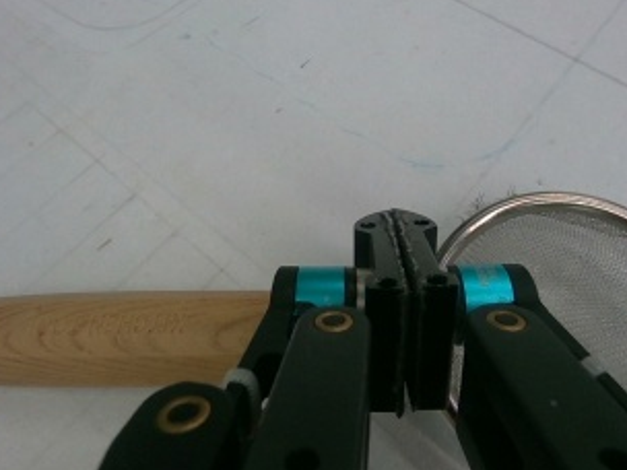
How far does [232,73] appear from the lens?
0.160 meters

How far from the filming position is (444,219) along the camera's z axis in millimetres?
130

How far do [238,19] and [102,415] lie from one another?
0.141 meters

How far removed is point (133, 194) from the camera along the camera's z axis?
142 mm

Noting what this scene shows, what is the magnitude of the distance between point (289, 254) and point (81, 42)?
119 millimetres

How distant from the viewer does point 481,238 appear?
10.3 cm

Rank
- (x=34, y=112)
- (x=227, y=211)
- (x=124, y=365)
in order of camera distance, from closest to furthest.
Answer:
(x=124, y=365) → (x=227, y=211) → (x=34, y=112)

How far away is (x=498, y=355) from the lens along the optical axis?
0.199 feet

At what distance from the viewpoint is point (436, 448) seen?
0.343ft

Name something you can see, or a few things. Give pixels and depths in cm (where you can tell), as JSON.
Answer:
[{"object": "small strainer", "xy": [619, 285]}, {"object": "wooden handle", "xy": [93, 334], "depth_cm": 10.4}]

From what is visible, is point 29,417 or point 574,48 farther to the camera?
point 574,48

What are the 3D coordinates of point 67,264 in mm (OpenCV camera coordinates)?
(-71, 9, 134)

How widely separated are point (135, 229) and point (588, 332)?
12.9 centimetres

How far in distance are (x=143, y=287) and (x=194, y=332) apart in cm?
4.6

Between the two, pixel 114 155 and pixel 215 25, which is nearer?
pixel 114 155

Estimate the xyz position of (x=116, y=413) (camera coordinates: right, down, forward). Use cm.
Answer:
(-4.8, 4.4, 11.3)

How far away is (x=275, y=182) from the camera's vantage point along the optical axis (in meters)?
0.140

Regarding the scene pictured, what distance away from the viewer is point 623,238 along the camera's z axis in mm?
108
